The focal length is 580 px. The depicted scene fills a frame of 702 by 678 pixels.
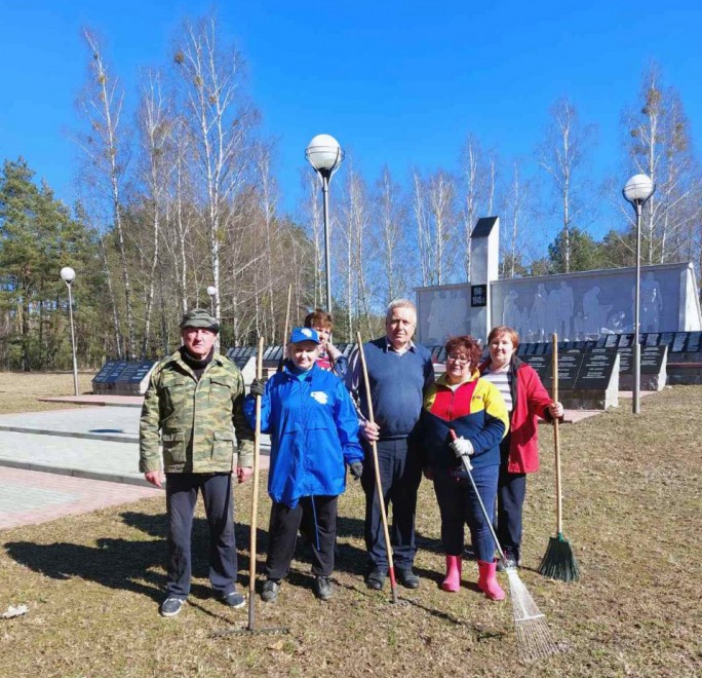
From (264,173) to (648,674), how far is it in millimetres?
29870

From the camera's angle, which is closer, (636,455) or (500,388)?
(500,388)

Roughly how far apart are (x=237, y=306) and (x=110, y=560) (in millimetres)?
25738

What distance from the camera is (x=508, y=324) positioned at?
2158 cm

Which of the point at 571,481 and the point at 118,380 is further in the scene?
the point at 118,380

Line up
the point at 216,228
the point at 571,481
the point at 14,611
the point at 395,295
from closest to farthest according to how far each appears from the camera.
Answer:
the point at 14,611
the point at 571,481
the point at 216,228
the point at 395,295

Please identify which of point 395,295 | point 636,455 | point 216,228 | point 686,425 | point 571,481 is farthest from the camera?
point 395,295

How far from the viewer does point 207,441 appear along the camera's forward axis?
3.31 m

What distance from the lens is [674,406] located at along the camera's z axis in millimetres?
11164

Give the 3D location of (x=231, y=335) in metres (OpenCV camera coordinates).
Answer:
(-7.31, -0.22, 35.44)

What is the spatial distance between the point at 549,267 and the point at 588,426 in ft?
111

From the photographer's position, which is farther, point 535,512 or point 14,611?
point 535,512

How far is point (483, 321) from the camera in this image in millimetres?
22516

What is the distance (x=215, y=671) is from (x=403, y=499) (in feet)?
4.77

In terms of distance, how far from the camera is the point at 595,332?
19828mm

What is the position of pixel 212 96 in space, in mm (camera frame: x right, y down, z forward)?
(-5650, -9934, 23719)

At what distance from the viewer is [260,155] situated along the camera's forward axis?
27781 mm

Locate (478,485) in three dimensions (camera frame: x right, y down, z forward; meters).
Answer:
(0.77, 0.88, 3.48)

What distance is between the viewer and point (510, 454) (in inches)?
150

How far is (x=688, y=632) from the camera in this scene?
3012 millimetres

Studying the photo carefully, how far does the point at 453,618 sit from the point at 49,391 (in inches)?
797

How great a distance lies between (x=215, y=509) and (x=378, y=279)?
33.4 metres

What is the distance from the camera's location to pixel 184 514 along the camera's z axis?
339 centimetres
